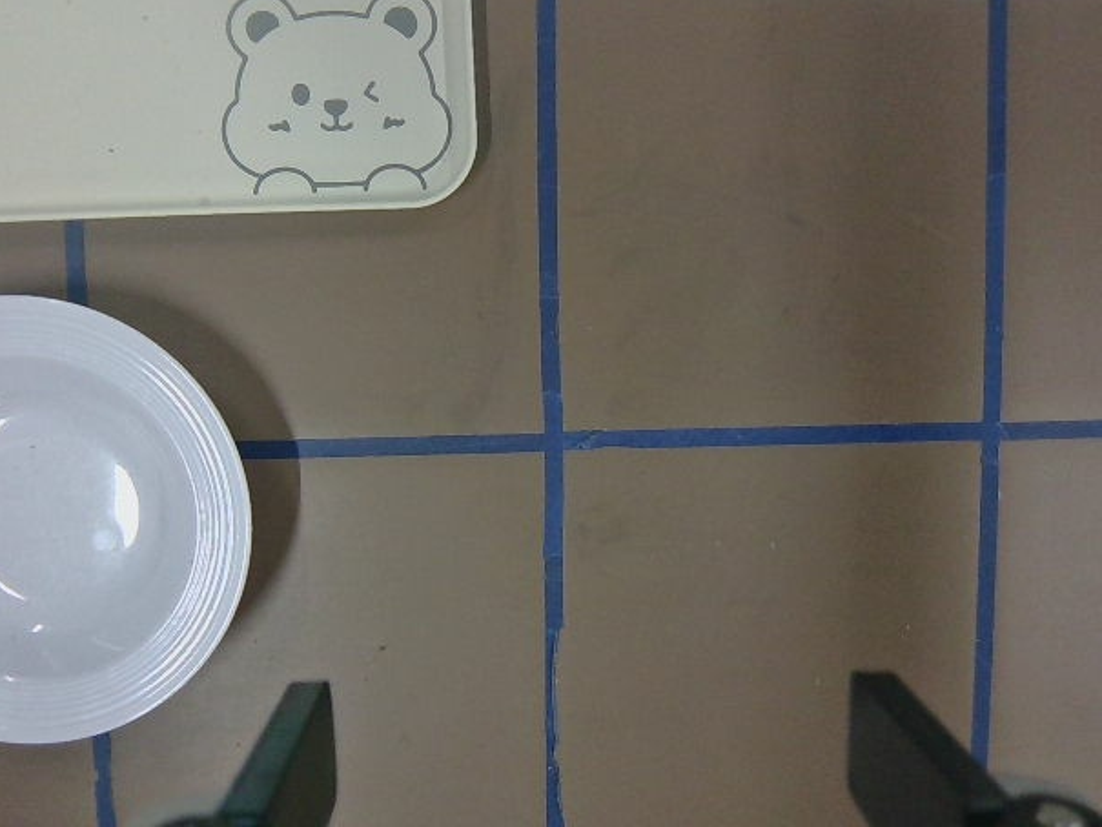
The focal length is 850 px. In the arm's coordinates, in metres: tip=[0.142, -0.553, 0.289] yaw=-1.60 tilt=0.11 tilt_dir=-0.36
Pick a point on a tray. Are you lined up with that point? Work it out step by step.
Tray: at (121, 84)
Going straight down, the gripper lands at: (528, 490)
Error right in the image ≈ -0.204 m
Error up in the image ≈ 0.215 m
Image right, in the arm's axes = (cos(yaw), sin(yaw)) = (cos(-1.60), sin(-1.60)) = (-0.029, -1.000)
Image up, in the arm's axes = (-sin(yaw), cos(yaw)) = (1.000, -0.029)
Move = error right * image right + error up * image up = -0.204 * (-0.029, -1.000) + 0.215 * (1.000, -0.029) = (0.221, 0.198) m
Target = tip + move = (0.142, -0.553) + (0.221, 0.198) = (0.363, -0.355) m
Distance to move = sqrt(0.221^2 + 0.198^2) = 0.297 m
Lined up (within 0.02 m)? 0.297 >= 0.02, so no
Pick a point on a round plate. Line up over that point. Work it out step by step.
Round plate: at (95, 518)
Going straight down, the gripper lands at: (528, 490)
Error right in the image ≈ -0.231 m
Error up in the image ≈ -0.008 m
Image right, in the arm's axes = (cos(yaw), sin(yaw)) = (cos(-1.60), sin(-1.60)) = (-0.029, -1.000)
Image up, in the arm's axes = (-sin(yaw), cos(yaw)) = (1.000, -0.029)
Move = error right * image right + error up * image up = -0.231 * (-0.029, -1.000) + (-0.008) * (1.000, -0.029) = (-0.001, 0.231) m
Target = tip + move = (0.142, -0.553) + (-0.001, 0.231) = (0.141, -0.322) m
Distance to move = sqrt((-0.001)^2 + 0.231^2) = 0.231 m
Lined up to begin with (within 0.02 m)? 0.231 >= 0.02, so no
